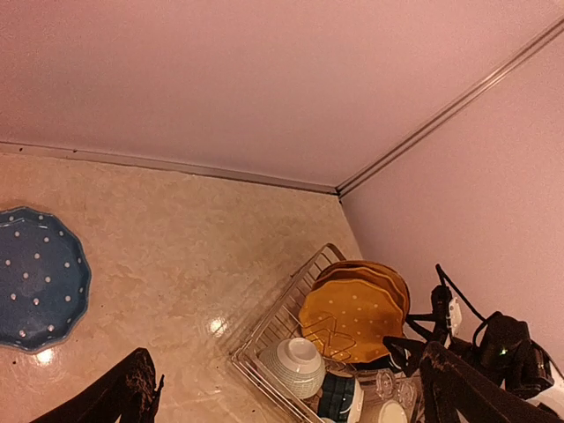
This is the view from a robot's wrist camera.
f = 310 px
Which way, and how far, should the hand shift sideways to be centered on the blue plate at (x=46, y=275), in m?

Looks like 0.319 m to the left.

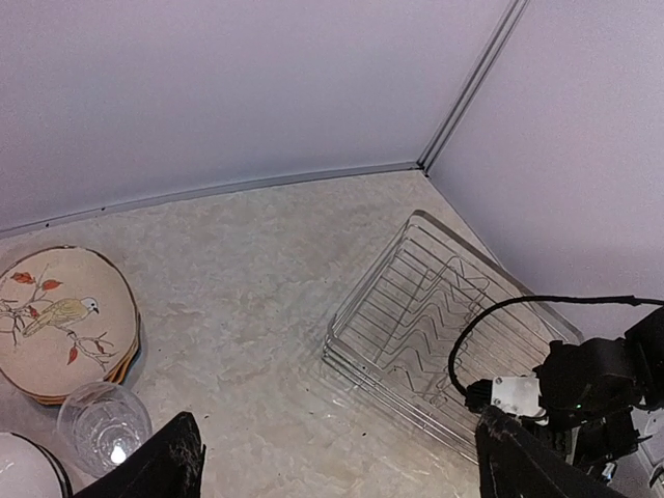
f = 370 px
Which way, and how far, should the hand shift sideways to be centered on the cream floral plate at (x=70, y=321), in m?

Looks like 0.308 m to the left.

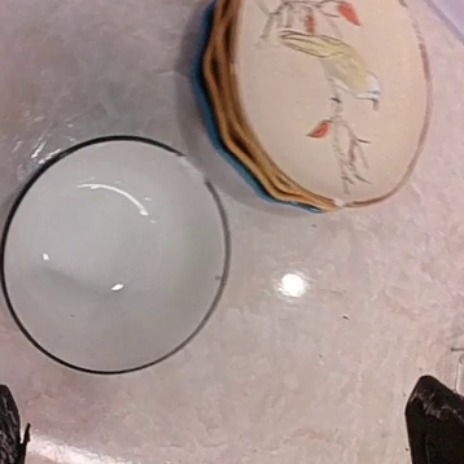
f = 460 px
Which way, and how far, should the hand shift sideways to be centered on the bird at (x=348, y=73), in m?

Looks like 0.105 m to the right.

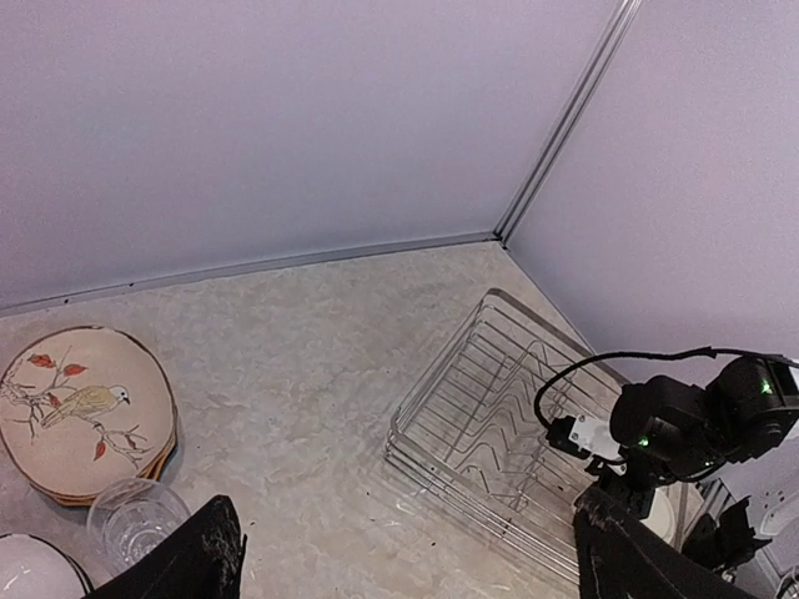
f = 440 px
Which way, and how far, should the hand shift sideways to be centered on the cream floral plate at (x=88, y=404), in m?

Looks like 0.323 m to the left.

